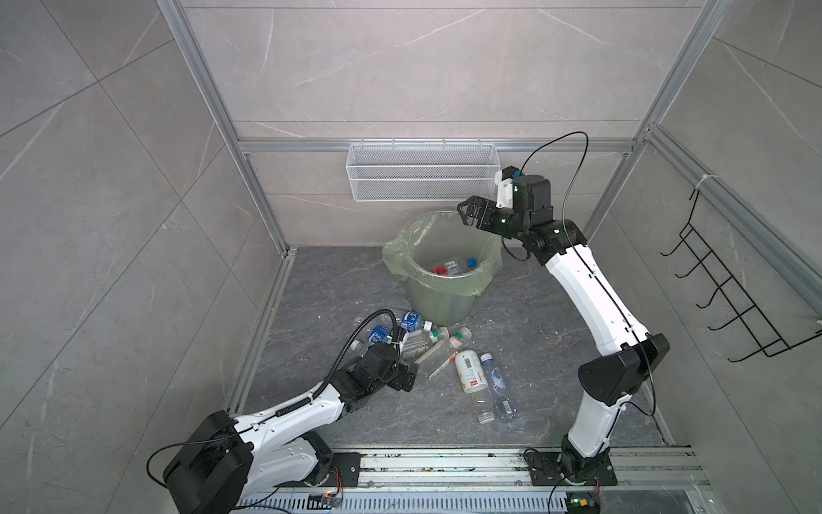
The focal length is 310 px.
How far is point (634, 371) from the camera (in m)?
0.458
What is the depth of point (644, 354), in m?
0.451
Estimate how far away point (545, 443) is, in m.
0.795
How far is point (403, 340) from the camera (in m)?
0.768
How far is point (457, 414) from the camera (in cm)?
83.8
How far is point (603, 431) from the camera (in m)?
0.584
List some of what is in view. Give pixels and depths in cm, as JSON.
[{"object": "black wire hook rack", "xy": [691, 237], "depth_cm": 77.0}]
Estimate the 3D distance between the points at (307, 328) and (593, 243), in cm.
110.3
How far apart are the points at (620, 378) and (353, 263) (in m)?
0.917
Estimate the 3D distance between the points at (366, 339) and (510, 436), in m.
0.470
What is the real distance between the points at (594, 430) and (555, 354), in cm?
37.5
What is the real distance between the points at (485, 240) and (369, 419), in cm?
58.0
